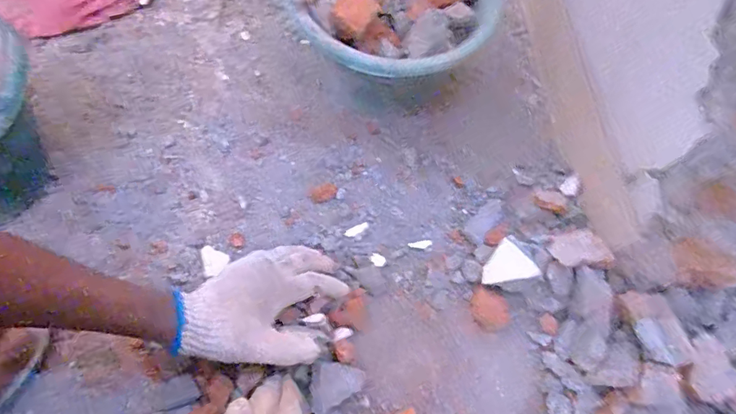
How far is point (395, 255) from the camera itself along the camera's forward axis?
0.59m

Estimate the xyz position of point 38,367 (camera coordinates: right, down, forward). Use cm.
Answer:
(-34.6, 16.8, 49.6)

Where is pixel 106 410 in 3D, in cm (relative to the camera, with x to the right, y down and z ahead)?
(-27.7, 21.6, 50.0)

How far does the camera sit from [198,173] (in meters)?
0.63

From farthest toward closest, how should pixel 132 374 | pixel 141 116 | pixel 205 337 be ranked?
pixel 141 116, pixel 132 374, pixel 205 337

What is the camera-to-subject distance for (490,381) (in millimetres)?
543

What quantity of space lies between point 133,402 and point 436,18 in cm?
54.6

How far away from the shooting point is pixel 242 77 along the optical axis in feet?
2.30

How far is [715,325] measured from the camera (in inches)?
20.81

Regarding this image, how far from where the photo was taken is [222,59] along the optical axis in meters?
0.71

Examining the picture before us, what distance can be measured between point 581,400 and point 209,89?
0.63 metres

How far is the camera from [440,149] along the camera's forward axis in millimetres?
672

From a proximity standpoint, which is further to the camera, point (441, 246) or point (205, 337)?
point (441, 246)

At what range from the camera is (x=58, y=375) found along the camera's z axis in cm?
50.1

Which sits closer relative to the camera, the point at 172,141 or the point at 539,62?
the point at 172,141

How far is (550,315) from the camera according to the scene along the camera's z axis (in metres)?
0.56

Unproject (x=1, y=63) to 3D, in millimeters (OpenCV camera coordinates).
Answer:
(-429, -168, 553)

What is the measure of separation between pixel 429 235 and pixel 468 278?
73mm

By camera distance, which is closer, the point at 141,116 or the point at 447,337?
the point at 447,337

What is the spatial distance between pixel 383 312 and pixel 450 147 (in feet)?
0.84

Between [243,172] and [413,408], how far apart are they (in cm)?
36.4

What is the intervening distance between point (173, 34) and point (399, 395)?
0.61 metres

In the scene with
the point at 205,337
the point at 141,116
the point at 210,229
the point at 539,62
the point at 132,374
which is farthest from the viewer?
the point at 539,62
